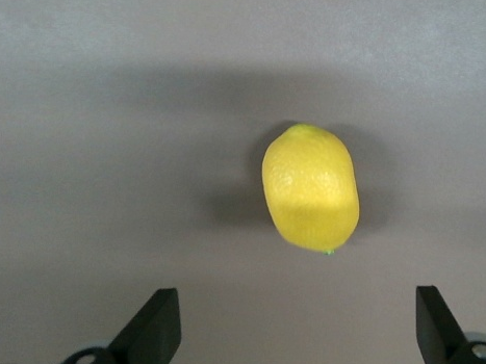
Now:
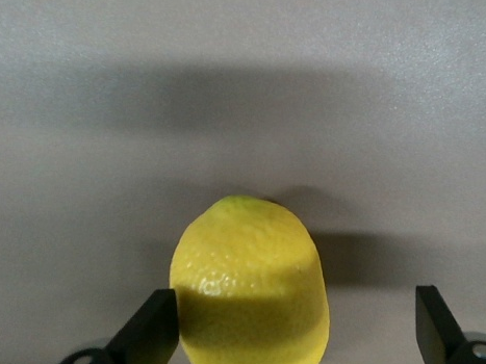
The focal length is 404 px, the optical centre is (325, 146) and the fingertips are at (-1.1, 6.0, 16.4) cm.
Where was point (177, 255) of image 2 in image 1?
[267, 158]
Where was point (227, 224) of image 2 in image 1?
[300, 139]
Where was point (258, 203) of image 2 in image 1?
[317, 129]
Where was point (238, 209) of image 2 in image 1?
[306, 131]
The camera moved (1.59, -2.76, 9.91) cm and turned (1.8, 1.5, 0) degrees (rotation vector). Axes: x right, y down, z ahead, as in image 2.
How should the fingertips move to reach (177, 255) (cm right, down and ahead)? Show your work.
In image 1: (267, 158)
Lens distortion: small
Without the rotation = (267, 158) rotated by (-1.8, -1.5, 0) degrees = (256, 171)
Parallax in y = 171 - 255 = -84 px
Pixels from centre = 171 - 146 = 25 px
Depth = (focal length × move down - pixels from centre × move ahead) / parallax = (404 × (-2.76) - 25 × 9.91) / (-84) = (-1115.04 - 247.75) / (-84) = -1362.79 / (-84) = 16.2 cm
Right of the camera = (x - centre x) × depth / focal length = (177 - 325) × 16.2 / 404 = -5.9 cm
Down from the camera = (y - centre y) × depth / focal length = (255 - 146) × 16.2 / 404 = 4.4 cm
From the fingertips = (right, down, depth) - fingertips = (-5.9, 4.4, 16.2) - (-1.1, 6.0, 16.4) = (-4.8, -1.6, -0.2) cm
Between the fingers? maybe
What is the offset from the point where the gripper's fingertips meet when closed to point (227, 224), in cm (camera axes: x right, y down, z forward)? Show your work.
In image 1: (300, 139)
Lens distortion: small
Without the rotation = (300, 139) rotated by (-1.8, -1.5, 0) degrees = (289, 152)
Parallax in y = 152 - 224 = -72 px
Pixels from centre = 152 - 146 = 6 px
Depth = (focal length × move down - pixels from centre × move ahead) / parallax = (404 × (-2.76) - 6 × 9.91) / (-72) = (-1115.04 - 59.46) / (-72) = -1174.5 / (-72) = 16.3 cm
Right of the camera = (x - centre x) × depth / focal length = (227 - 325) × 16.3 / 404 = -4.0 cm
Down from the camera = (y - centre y) × depth / focal length = (224 - 146) × 16.3 / 404 = 3.1 cm
From the fingertips = (right, down, depth) - fingertips = (-4.0, 3.1, 16.3) - (-1.1, 6.0, 16.4) = (-2.9, -2.9, -0.1) cm
Between the fingers? no
